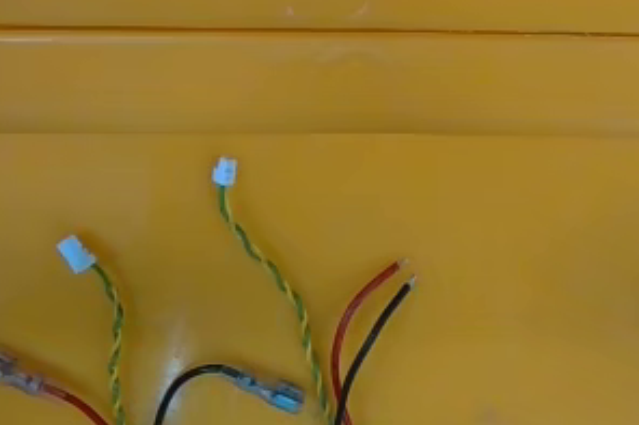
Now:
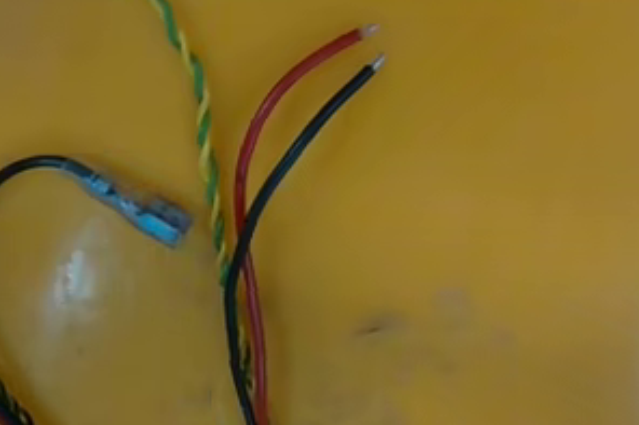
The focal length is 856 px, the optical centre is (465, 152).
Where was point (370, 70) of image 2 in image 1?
[408, 285]
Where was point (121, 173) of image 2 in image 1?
[258, 370]
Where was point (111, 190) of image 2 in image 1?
[252, 382]
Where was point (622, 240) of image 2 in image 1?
[594, 365]
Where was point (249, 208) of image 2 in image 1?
[343, 381]
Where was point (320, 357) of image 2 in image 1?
out of view
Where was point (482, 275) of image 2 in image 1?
[503, 400]
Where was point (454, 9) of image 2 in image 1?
[456, 244]
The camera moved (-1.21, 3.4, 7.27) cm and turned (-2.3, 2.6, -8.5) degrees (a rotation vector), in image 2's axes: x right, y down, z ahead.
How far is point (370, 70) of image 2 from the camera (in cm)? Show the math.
Same point in image 1: (408, 285)
Lens distortion: small
Without the rotation = (408, 285) rotated by (2.3, -2.6, 8.5) degrees = (353, 238)
Disparity in y = 238 - 70 = 168 px
Pixels from centre = 238 - 152 = 86 px
Depth = (focal length * move down - pixels from centre * move ahead) / disparity = (856 * 3.4 - 86 * 7.27) / 168 = (2910.4 - 625.22) / 168 = 2285.18 / 168 = 13.6 cm
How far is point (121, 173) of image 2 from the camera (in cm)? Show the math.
Same point in image 1: (258, 370)
Lens distortion: small
Without the rotation = (258, 370) rotated by (2.3, -2.6, 8.5) degrees = (191, 301)
Disparity in y = 301 - 173 = 128 px
Pixels from centre = 301 - 152 = 149 px
Depth = (focal length * move down - pixels from centre * move ahead) / disparity = (856 * 3.4 - 149 * 7.27) / 128 = (2910.4 - 1083.23) / 128 = 1827.17 / 128 = 14.3 cm
